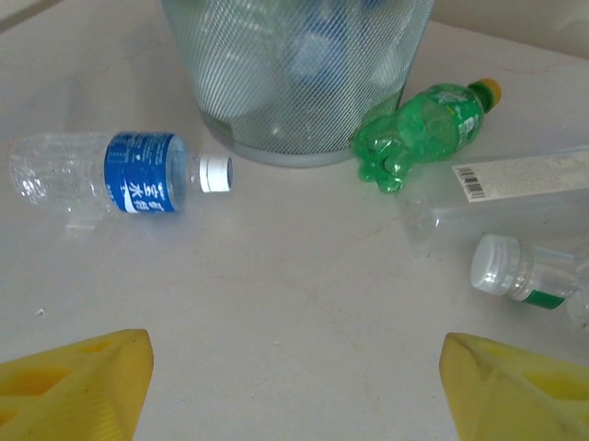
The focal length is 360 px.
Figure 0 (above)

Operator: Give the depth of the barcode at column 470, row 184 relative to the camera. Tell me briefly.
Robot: 9.8 inches from the camera.
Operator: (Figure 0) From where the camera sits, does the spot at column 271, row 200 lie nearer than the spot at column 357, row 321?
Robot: nope
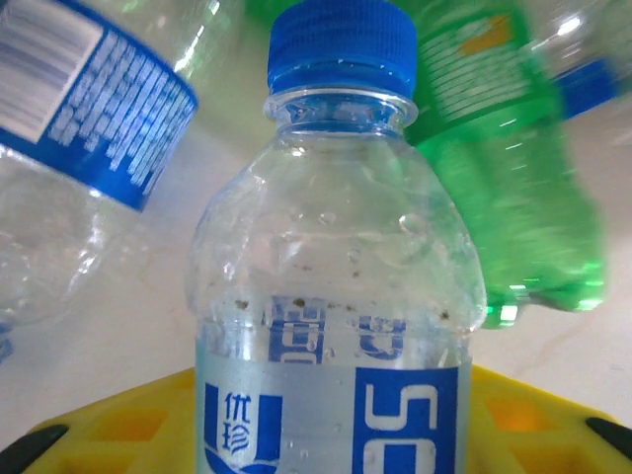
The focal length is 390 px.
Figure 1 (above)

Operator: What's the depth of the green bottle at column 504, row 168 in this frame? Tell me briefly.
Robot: Estimated at 4.8 inches.
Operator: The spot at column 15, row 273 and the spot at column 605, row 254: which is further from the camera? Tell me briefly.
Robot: The spot at column 605, row 254, by depth.
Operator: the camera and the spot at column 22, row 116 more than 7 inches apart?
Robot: nope
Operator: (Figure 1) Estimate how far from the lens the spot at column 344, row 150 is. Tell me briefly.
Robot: About 2.9 inches.
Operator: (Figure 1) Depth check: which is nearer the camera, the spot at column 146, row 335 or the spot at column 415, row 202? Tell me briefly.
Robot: The closer one is the spot at column 415, row 202.
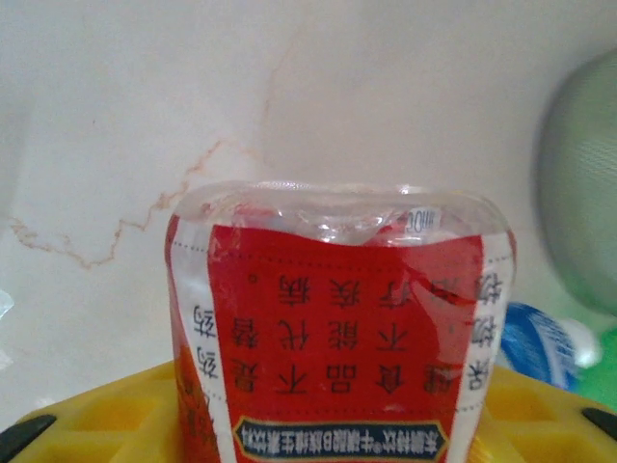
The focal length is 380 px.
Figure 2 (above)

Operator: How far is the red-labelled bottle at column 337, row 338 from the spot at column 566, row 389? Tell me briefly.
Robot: Estimated: 7.5 inches.
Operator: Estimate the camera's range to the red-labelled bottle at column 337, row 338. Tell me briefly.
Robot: It's 2.2 inches away.
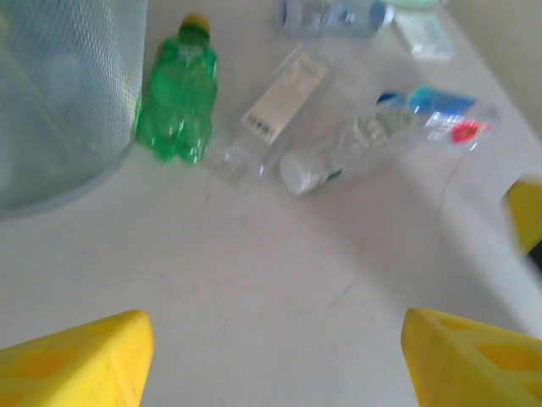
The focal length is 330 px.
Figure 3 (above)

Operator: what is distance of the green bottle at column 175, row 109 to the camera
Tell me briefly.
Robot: 10.6 inches.
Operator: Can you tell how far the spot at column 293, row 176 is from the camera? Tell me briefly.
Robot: Maybe 12.2 inches.
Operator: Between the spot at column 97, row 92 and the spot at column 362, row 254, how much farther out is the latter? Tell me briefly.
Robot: Estimated 5.3 inches.
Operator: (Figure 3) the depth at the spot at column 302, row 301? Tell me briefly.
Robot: Around 11.6 inches.
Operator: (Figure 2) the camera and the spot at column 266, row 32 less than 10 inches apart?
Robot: yep
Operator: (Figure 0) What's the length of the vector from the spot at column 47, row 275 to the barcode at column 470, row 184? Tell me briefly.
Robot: They're about 12.6 inches apart.
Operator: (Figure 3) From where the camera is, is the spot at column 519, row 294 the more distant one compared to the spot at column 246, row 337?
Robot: yep
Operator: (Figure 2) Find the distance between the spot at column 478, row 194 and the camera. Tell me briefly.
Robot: It's roughly 9.9 inches from the lens.
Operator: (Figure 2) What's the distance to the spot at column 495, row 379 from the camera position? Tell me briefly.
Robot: Maybe 2.9 inches.
